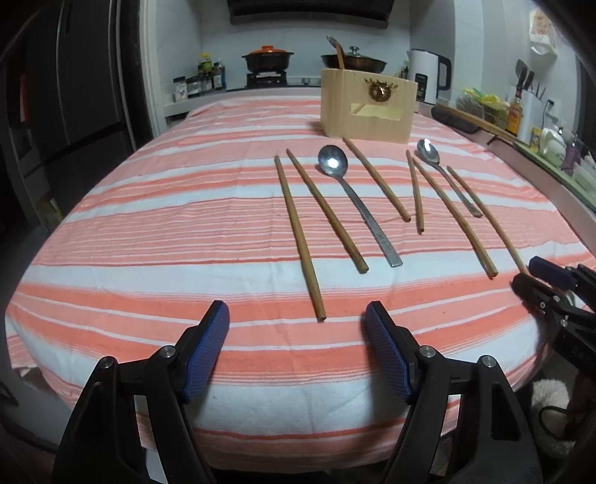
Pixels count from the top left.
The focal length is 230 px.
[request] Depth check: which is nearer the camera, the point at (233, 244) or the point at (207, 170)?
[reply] I'd say the point at (233, 244).
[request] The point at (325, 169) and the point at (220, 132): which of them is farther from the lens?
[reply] That would be the point at (220, 132).
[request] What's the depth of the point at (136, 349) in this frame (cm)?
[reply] It's about 9.7 cm away.
